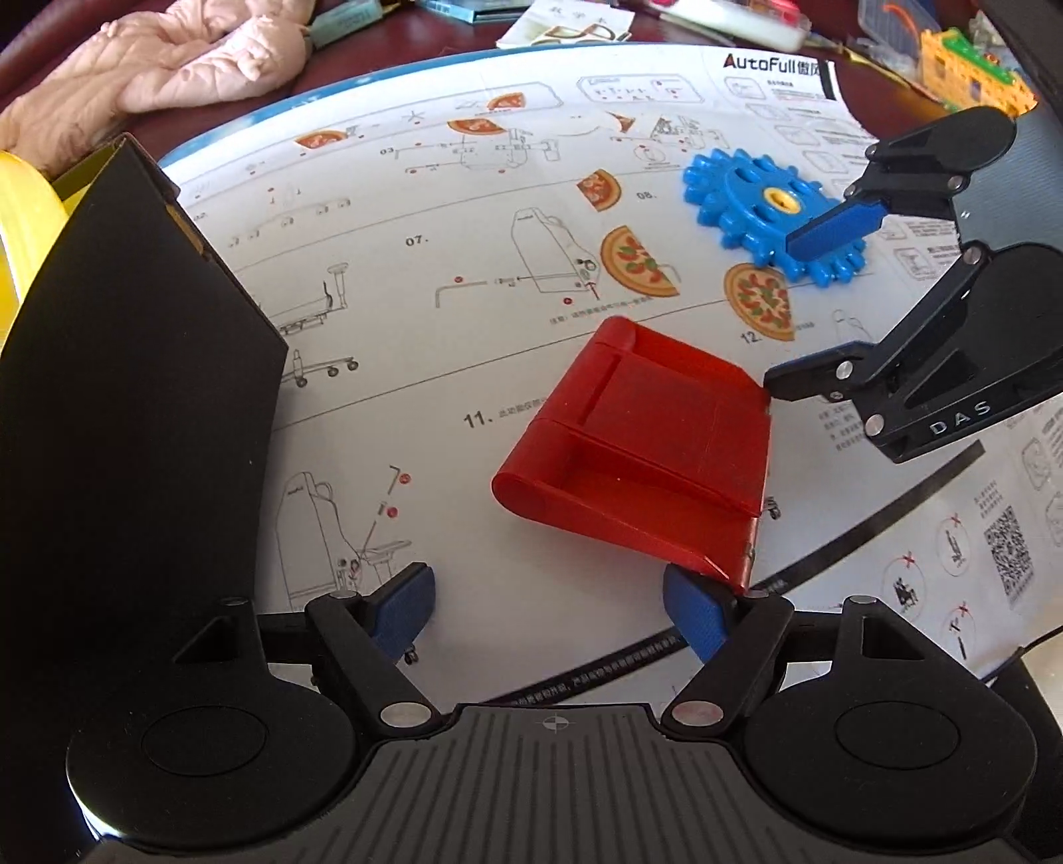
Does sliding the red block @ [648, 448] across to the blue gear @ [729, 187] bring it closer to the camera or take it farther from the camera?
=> Farther.
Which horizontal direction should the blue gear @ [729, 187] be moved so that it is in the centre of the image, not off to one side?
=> Left.
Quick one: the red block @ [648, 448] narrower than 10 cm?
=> Yes.
